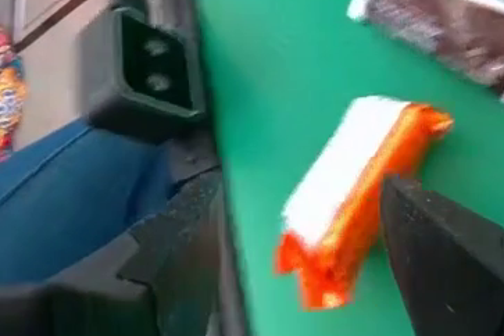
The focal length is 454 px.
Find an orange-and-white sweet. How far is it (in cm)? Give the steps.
Location: (357, 195)
Opposite edges: (298, 285), (404, 101)
Apparent size = √((404 − 298)² + (285 − 101)²) = 212 px
Physical size ≈ 6.3 cm
Distance from the camera = focal length × physical size ÷ apparent size = 454 × 6.3 ÷ 212 = 13.5 cm
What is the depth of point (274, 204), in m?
0.176
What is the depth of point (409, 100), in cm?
15.6
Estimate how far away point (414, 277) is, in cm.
9.0
